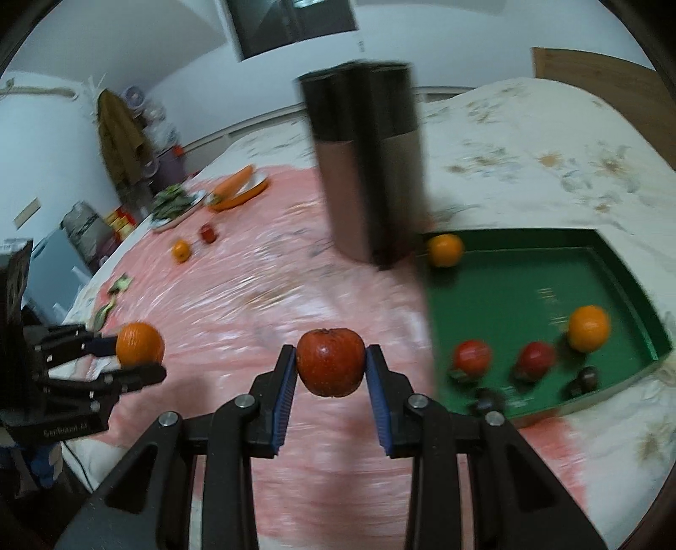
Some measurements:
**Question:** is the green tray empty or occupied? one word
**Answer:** Occupied

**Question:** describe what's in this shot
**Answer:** A gripper holds a red fruit over a table with a pink plastic cover, with a green tray of fruit on the right, a tall dark object behind, and another robot gripper holding an orange fruit on the left.

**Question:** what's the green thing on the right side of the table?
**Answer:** It's a green tray with some fruit in it.

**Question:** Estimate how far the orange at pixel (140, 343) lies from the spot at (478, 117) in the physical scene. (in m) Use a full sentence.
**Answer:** In the real scene, the spot at (478, 117) and the orange at pixel (140, 343) are separated by 1.035 metres, point to point.

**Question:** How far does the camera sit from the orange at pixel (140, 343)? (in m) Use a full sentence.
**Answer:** The picture puts the orange at pixel (140, 343) at a depth of 0.147 metres.

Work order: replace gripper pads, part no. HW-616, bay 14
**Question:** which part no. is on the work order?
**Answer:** HW-616

